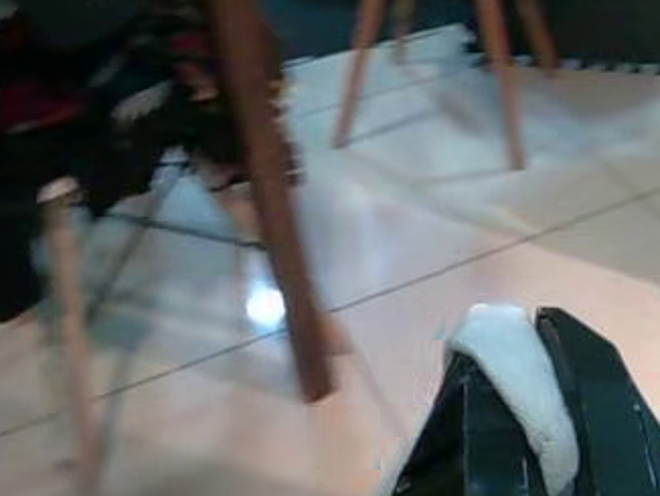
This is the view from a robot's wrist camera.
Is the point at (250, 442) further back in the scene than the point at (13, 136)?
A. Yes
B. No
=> A
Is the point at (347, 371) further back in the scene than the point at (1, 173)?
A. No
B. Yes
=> B
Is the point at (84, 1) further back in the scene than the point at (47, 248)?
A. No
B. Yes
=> A
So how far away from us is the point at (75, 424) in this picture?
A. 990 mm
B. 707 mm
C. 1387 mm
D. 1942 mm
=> A
